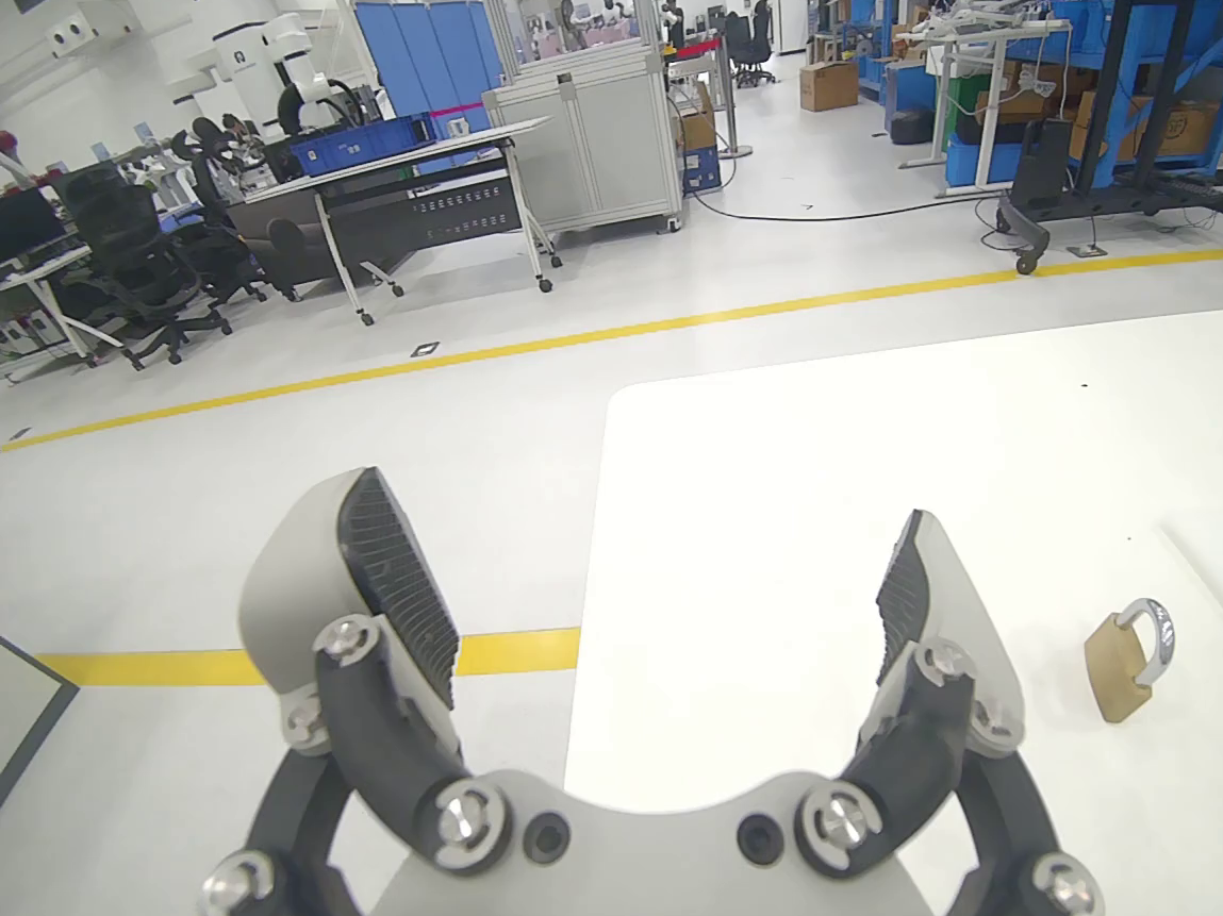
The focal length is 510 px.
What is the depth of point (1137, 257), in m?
1.97
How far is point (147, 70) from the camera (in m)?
3.50
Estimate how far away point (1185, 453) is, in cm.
34.5
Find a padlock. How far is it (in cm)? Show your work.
Pixel: (1123, 664)
Edges: (1096, 630), (1155, 682)
Apparent span = √((1155 - 1096)² + (682 - 630)²) = 79 px
Real span ≈ 3.7 cm
Depth = focal length · real span / apparent span = 510 · 3.7 / 79 = 23.9 cm
